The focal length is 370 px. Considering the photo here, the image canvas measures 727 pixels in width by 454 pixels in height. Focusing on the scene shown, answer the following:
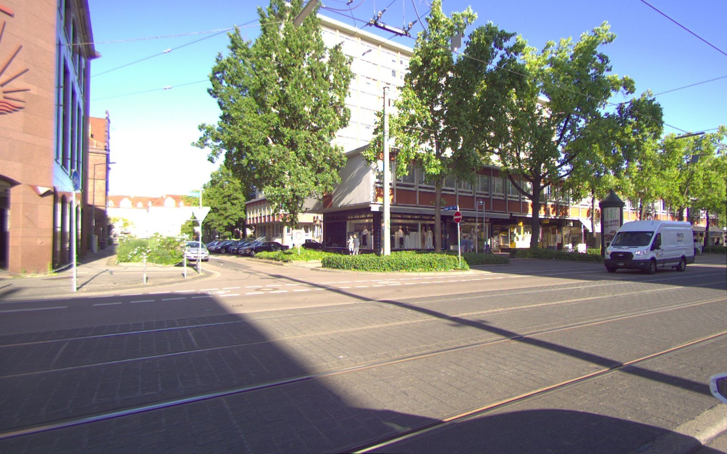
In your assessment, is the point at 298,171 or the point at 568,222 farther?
the point at 568,222

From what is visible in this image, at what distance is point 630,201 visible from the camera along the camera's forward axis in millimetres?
49975

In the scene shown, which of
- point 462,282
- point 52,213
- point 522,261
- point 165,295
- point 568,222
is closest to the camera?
point 165,295

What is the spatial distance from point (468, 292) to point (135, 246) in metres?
20.1

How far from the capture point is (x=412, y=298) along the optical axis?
402 inches

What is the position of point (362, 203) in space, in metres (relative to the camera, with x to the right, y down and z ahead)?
(-0.33, -2.05, 30.01)

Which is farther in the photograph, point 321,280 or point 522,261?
point 522,261

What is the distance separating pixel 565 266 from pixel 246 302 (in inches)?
714

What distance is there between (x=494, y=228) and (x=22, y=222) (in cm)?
3914

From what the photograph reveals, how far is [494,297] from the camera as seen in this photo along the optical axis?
379 inches

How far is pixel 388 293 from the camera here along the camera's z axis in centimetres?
1141

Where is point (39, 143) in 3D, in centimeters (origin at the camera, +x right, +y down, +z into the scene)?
(-1271, -322, 1449)

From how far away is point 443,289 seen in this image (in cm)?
1206

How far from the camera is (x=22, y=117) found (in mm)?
13880

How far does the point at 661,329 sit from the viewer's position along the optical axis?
6393 mm

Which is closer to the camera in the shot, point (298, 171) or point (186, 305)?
point (186, 305)

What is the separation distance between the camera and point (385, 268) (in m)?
19.0

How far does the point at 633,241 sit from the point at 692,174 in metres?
37.7

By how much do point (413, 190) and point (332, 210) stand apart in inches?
376

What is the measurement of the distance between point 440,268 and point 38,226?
1721 centimetres

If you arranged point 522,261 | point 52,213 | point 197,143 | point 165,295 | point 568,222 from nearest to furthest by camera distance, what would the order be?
point 165,295 → point 52,213 → point 522,261 → point 197,143 → point 568,222

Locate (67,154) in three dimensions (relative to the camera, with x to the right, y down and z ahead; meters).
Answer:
(-19.01, -4.61, 23.77)

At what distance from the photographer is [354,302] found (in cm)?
977
